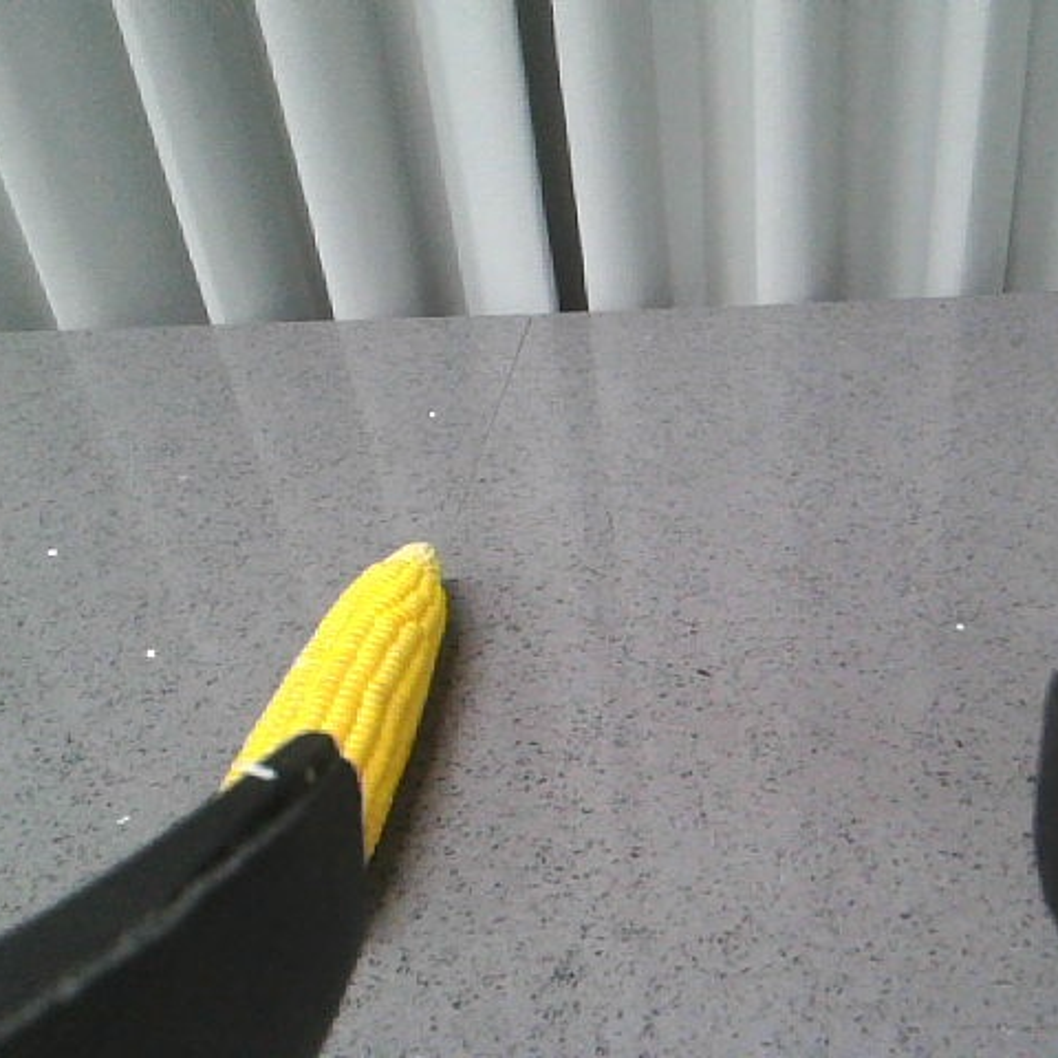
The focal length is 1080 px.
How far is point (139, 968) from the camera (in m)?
0.073
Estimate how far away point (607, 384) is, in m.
0.647
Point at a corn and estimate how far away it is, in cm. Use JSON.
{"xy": [355, 684], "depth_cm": 36.9}
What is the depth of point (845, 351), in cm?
66.6
